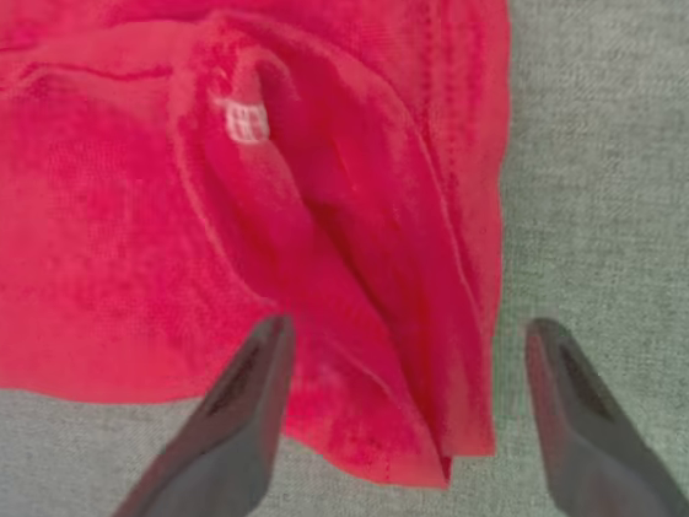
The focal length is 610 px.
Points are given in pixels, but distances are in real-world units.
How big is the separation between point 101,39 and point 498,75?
8.7 cm

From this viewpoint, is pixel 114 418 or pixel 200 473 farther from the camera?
pixel 114 418

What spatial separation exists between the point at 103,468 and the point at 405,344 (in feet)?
0.373

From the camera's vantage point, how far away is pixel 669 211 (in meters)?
0.113

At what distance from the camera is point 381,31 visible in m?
0.115

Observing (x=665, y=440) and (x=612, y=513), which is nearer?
(x=612, y=513)

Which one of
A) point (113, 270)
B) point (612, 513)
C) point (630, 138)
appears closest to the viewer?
point (612, 513)

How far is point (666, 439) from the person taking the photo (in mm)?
124

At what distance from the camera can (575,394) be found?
3.34 inches

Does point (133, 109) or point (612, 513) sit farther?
point (133, 109)

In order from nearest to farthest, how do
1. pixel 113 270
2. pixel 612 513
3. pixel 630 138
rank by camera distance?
pixel 612 513, pixel 630 138, pixel 113 270

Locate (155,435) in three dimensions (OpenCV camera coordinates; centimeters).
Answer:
(-5.3, 4.9, 17.7)

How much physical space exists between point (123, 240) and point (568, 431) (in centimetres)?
11.3

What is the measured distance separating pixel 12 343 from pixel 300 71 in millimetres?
120

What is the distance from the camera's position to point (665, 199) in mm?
113

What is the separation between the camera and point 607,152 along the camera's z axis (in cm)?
11.5

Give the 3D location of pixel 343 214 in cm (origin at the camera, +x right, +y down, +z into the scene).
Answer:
(0.0, -0.9, 12.3)

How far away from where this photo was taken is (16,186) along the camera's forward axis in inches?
6.17

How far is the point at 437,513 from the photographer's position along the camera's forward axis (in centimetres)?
14.7

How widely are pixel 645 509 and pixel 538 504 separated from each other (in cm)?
7.3

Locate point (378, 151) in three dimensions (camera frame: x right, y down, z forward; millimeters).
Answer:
(7, -21, 117)

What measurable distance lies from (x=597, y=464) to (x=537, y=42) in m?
0.080

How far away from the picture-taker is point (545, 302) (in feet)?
0.409
